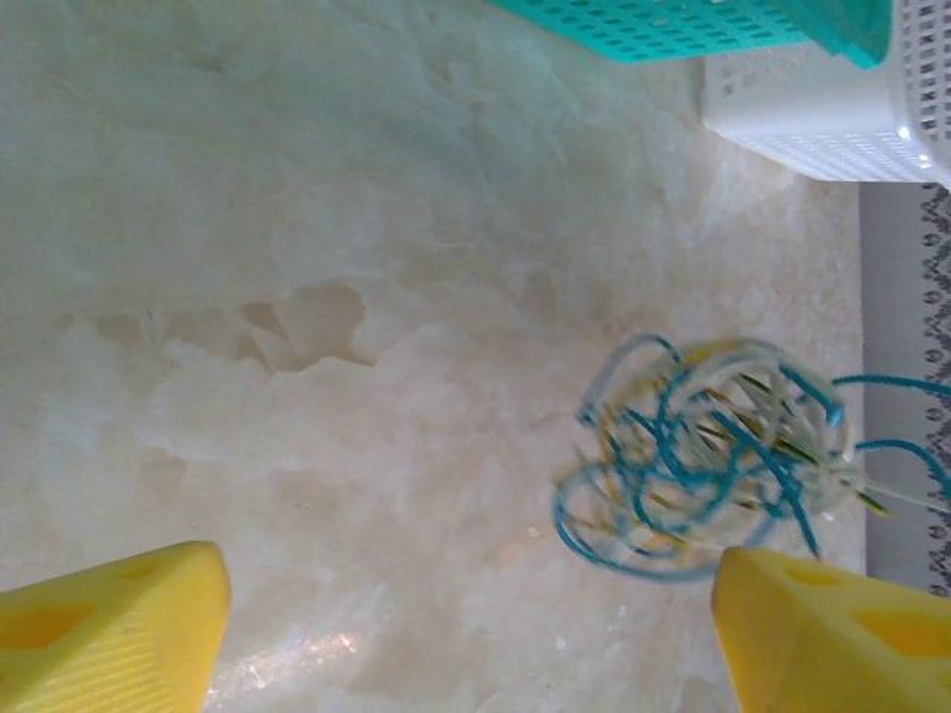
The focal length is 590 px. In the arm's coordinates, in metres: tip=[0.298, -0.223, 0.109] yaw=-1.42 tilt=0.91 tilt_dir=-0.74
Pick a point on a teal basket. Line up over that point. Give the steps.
Teal basket: at (645, 30)
Where the gripper would land: (232, 501)
Error right in the image ≈ 0.141 m
Error up in the image ≈ 0.177 m
Image right, in the arm's axes = (cos(yaw), sin(yaw)) = (cos(-1.42), sin(-1.42)) = (0.150, -0.989)
Image up, in the arm's axes = (-sin(yaw), cos(yaw)) = (0.989, 0.150)
Move = error right × image right + error up × image up = 0.141 × (0.150, -0.989) + 0.177 × (0.989, 0.150) = (0.196, -0.113) m
New position = tip + move = (0.298, -0.223) + (0.196, -0.113) = (0.494, -0.336) m
Length of the move = √(0.196² + (-0.113)²) = 0.226 m
Lined up to begin with (within 0.02 m)? 0.226 ≥ 0.02, so no
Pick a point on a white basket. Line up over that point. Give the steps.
White basket: at (834, 119)
Where the gripper would land: (232, 501)
Error right in the image ≈ 0.252 m
Error up in the image ≈ 0.165 m
Image right, in the arm's axes = (cos(yaw), sin(yaw)) = (cos(-1.42), sin(-1.42)) = (0.150, -0.989)
Image up, in the arm's axes = (-sin(yaw), cos(yaw)) = (0.989, 0.150)
Move = error right × image right + error up × image up = 0.252 × (0.150, -0.989) + 0.165 × (0.989, 0.150) = (0.201, -0.224) m
New position = tip + move = (0.298, -0.223) + (0.201, -0.224) = (0.499, -0.447) m
Length of the move = √(0.201² + (-0.224)²) = 0.301 m
Lined up to begin with (within 0.02 m)? 0.301 ≥ 0.02, so no
